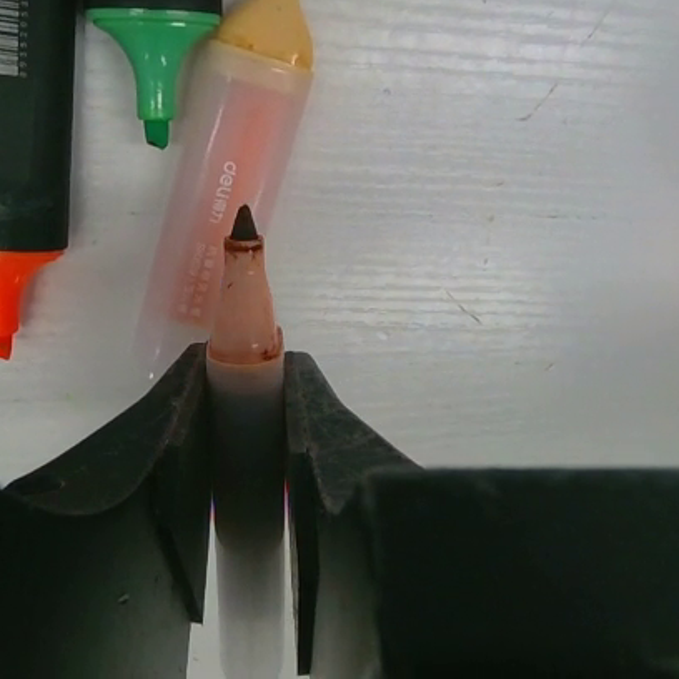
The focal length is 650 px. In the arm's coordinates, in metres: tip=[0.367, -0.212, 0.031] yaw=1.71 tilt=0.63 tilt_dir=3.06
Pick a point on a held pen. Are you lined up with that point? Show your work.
Held pen: at (243, 297)
Spot straight below the gripper: (252, 359)
Error right in the picture ~ -0.004 m
Error up in the picture ~ 0.022 m
Picture right, in the arm's axes = (cos(yaw), sin(yaw)) = (cos(1.71), sin(1.71)) = (-0.139, 0.990)
Picture up, in the arm's axes = (-sin(yaw), cos(yaw)) = (-0.990, -0.139)
Move = error right * picture right + error up * picture up = -0.004 * (-0.139, 0.990) + 0.022 * (-0.990, -0.139) = (-0.021, -0.007) m
Target = tip + move = (0.367, -0.212) + (-0.021, -0.007) = (0.346, -0.219) m
Length of the move = sqrt((-0.021)**2 + (-0.007)**2) = 0.022 m
Lined up (within 0.02 m)? 0.022 >= 0.02, so no
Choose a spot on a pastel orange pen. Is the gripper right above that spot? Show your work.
Pastel orange pen: at (223, 163)
Spot straight below the gripper: (252, 359)
Error right in the picture ~ -0.005 m
Error up in the picture ~ 0.044 m
Picture right, in the arm's axes = (cos(yaw), sin(yaw)) = (cos(1.71), sin(1.71)) = (-0.139, 0.990)
Picture up, in the arm's axes = (-sin(yaw), cos(yaw)) = (-0.990, -0.139)
Move = error right * picture right + error up * picture up = -0.005 * (-0.139, 0.990) + 0.044 * (-0.990, -0.139) = (-0.043, -0.011) m
Target = tip + move = (0.367, -0.212) + (-0.043, -0.011) = (0.324, -0.223) m
Length of the move = sqrt((-0.043)**2 + (-0.011)**2) = 0.044 m
Lined up (within 0.02 m)? 0.044 >= 0.02, so no
